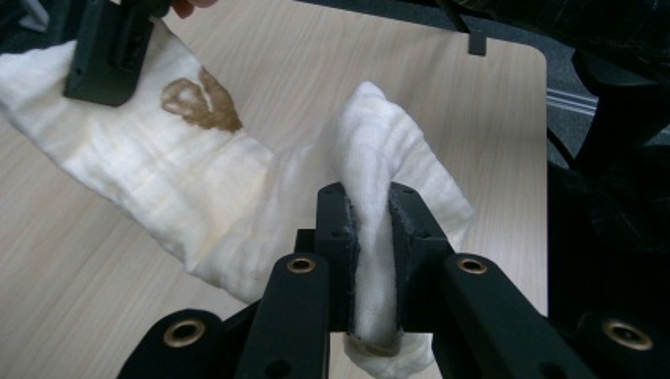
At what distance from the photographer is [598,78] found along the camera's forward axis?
39.2 centimetres

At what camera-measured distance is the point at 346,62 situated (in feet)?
1.357

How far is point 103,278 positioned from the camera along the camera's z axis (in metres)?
0.276

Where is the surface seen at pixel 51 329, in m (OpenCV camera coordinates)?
(-0.214, 0.105, 0.256)

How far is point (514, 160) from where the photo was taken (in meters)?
0.342

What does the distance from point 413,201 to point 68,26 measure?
0.155 meters

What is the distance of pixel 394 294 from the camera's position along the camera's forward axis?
0.279ft

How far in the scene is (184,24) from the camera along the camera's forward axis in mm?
448

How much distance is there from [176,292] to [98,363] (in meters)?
0.067

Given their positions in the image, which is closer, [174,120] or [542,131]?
[174,120]

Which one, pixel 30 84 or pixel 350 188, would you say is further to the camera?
pixel 30 84

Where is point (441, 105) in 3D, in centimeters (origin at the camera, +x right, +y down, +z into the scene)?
(11.8, -9.4, 37.9)

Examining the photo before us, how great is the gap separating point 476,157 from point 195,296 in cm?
28.8

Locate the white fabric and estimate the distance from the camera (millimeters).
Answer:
(237, 193), 143 millimeters

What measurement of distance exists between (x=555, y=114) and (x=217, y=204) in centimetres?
152.8

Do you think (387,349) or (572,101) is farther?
(572,101)

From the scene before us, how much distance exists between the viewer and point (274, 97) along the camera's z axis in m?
0.383

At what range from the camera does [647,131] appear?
45.1cm
